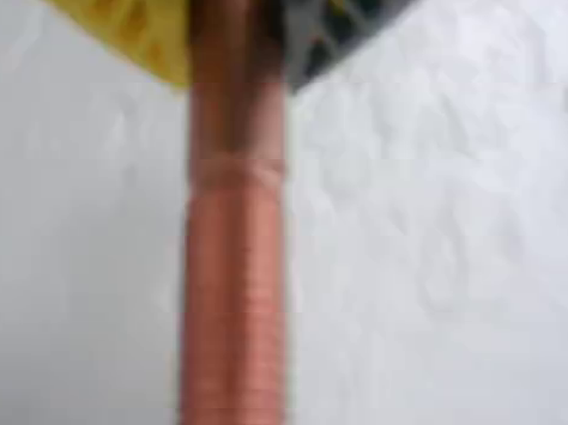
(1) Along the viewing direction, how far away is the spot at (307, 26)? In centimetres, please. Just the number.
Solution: 8.7
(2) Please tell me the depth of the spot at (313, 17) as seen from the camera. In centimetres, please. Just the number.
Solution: 8.5
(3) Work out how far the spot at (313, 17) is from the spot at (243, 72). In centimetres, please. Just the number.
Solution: 1.7
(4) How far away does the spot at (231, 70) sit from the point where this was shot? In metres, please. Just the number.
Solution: 0.077
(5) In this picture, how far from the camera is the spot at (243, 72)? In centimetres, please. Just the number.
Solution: 7.7
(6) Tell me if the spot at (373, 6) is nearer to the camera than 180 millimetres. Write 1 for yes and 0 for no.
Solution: 1
